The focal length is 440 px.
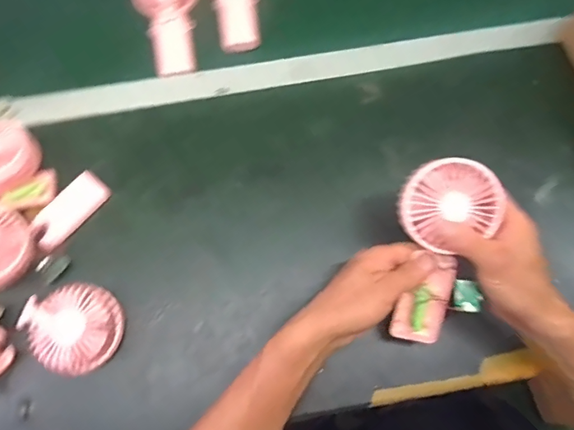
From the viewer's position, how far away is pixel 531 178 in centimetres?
56.4

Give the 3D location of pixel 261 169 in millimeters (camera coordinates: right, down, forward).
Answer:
(-32, -56, 545)

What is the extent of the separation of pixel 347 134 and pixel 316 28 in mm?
469

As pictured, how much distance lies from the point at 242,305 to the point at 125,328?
0.429ft

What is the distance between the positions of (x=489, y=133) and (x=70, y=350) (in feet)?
1.786

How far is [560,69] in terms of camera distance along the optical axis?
59.0cm

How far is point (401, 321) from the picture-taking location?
459 millimetres

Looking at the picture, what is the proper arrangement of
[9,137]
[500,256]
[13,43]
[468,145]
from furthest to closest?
1. [13,43]
2. [468,145]
3. [9,137]
4. [500,256]

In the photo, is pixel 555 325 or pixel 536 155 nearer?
pixel 555 325

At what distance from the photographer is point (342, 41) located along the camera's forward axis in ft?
3.076

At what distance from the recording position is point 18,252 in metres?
0.476

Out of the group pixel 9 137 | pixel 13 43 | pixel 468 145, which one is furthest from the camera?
pixel 13 43

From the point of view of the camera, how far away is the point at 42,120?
528mm

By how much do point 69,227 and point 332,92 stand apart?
36.1cm

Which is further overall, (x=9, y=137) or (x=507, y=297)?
(x=9, y=137)

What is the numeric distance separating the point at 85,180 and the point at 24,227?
0.085 m

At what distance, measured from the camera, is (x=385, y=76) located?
1.904 feet

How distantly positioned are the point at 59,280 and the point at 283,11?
70.2 centimetres

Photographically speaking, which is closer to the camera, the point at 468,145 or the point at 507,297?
the point at 507,297

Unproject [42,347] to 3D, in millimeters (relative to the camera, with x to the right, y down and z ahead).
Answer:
(-246, 133, 435)

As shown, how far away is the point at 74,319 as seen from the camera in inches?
17.45

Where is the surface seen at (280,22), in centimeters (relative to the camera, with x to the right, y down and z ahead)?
(-1.4, -40.4, 93.3)

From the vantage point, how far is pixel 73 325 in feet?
1.445
